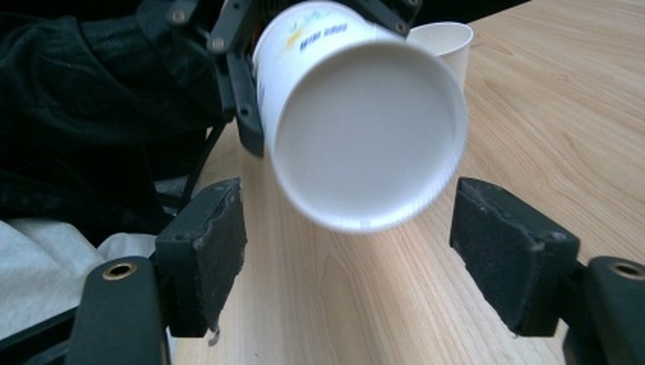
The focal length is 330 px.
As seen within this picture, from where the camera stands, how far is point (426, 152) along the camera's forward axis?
0.100m

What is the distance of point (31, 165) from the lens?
0.317 meters

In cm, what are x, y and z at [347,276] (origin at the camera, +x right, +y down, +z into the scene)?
(2.0, 6.8, 24.3)

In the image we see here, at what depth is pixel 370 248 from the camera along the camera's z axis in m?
0.255

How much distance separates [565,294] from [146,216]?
39.5cm

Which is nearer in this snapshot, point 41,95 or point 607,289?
point 607,289

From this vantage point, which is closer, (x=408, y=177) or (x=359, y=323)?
(x=408, y=177)

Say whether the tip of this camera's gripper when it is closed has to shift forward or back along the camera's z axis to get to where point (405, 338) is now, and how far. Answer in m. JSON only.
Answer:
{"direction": "forward", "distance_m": 0.088}

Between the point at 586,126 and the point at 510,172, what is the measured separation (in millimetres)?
84

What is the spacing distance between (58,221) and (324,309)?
27.2 cm

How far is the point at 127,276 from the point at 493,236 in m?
0.079

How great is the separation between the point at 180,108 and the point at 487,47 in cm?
38.2

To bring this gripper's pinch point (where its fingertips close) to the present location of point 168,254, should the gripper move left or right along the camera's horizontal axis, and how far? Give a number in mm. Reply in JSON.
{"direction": "left", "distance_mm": 39}

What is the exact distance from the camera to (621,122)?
0.901 feet

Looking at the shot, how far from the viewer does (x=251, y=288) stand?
259 millimetres

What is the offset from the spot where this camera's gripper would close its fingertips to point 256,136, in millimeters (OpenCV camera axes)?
(-34, -27, 17)

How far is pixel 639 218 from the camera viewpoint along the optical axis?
21.3 cm

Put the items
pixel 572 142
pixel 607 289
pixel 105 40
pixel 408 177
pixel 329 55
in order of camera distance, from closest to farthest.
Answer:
pixel 607 289
pixel 329 55
pixel 408 177
pixel 105 40
pixel 572 142

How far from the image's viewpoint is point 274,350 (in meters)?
0.219

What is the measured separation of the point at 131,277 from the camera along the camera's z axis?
2.45 inches

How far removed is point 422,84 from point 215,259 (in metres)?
0.068

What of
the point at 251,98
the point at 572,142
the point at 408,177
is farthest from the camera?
the point at 572,142

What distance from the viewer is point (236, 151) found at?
1.355 feet

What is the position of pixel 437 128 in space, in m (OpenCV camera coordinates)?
(0.034, -0.016, 0.096)

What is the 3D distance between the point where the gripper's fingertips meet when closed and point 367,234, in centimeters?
16.5

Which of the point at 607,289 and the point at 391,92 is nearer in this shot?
the point at 607,289

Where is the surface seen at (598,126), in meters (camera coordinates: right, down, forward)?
(0.236, -0.048, 0.278)
